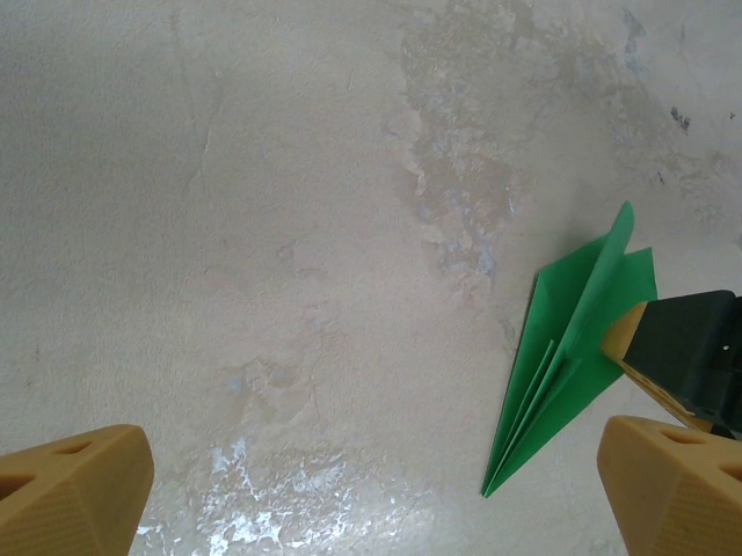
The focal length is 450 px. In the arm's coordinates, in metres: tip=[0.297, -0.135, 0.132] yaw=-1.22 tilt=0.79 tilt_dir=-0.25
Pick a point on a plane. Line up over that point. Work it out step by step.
Plane: pixel (574, 346)
Spot straight below the gripper: (236, 394)
Gap right in the picture ~ 0.208 m
Gap up in the picture ~ 0.022 m
Picture right, in the arm's axes = (cos(yaw), sin(yaw)) = (cos(-1.22), sin(-1.22)) = (0.344, -0.939)
Picture up, in the arm's axes = (-sin(yaw), cos(yaw)) = (0.939, 0.344)
Move = gap right * picture right + gap up * picture up = 0.208 * (0.344, -0.939) + 0.022 * (0.939, 0.344) = (0.092, -0.188) m
New position = tip + move = (0.297, -0.135) + (0.092, -0.188) = (0.389, -0.323) m
Length of the move = sqrt(0.092**2 + (-0.188)**2) = 0.209 m
Lined up before moving (within 0.02 m)? 0.209 >= 0.02, so no
